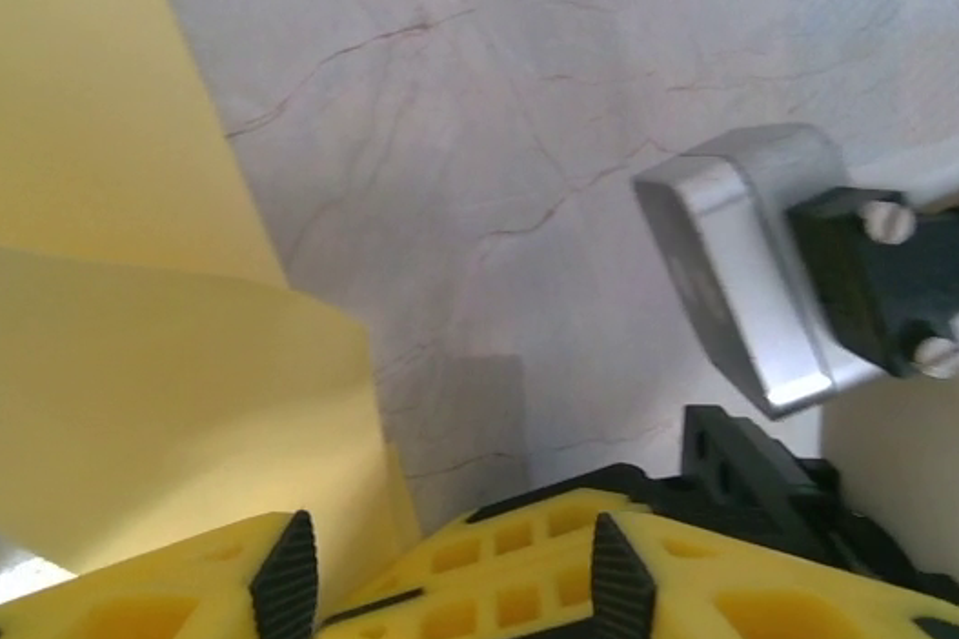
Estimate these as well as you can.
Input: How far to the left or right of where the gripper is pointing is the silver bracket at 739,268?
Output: Right by 4.2 cm
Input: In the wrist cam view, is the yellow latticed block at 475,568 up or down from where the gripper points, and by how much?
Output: Down by 3.3 cm
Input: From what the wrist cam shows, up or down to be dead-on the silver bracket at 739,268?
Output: Up
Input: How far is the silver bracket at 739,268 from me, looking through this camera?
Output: About 10.4 cm
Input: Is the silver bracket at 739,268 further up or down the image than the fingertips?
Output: Up
